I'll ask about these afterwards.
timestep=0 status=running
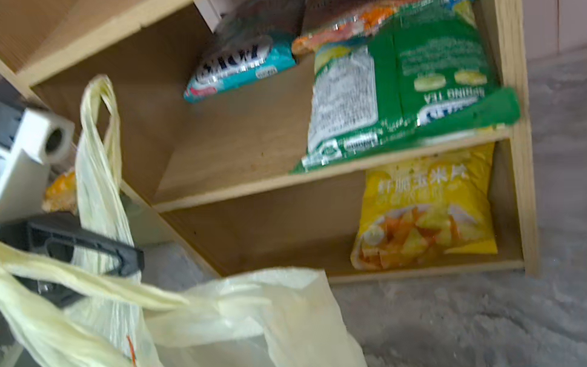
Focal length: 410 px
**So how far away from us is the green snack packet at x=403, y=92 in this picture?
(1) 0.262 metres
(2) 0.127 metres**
1

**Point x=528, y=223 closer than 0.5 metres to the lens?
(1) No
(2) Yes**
2

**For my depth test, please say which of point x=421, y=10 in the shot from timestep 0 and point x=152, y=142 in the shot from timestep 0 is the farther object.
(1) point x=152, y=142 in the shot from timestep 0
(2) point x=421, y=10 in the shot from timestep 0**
1

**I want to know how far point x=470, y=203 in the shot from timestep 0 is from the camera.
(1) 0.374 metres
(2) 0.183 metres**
1

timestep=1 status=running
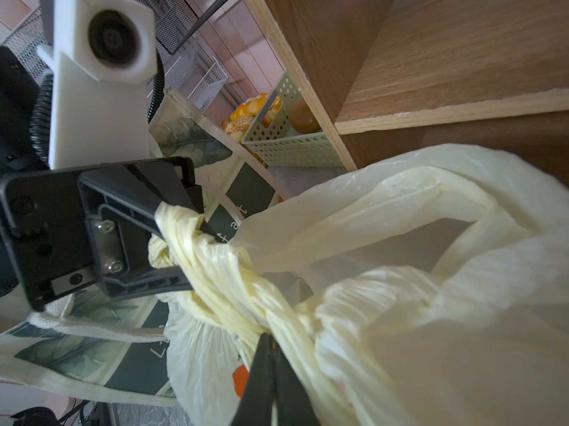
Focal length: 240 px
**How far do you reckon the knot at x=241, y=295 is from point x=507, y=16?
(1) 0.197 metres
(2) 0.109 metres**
1

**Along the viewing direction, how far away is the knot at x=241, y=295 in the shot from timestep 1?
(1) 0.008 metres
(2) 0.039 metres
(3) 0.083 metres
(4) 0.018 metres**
3

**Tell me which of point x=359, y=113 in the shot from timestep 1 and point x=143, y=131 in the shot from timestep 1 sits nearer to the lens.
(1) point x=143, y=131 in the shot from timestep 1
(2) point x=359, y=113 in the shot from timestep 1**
1

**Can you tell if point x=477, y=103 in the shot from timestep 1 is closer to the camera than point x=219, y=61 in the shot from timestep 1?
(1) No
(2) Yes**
2

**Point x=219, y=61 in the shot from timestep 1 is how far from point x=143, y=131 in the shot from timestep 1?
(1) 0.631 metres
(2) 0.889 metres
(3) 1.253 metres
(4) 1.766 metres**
1

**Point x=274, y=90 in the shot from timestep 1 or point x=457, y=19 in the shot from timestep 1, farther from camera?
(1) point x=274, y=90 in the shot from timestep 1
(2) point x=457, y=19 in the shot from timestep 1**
1

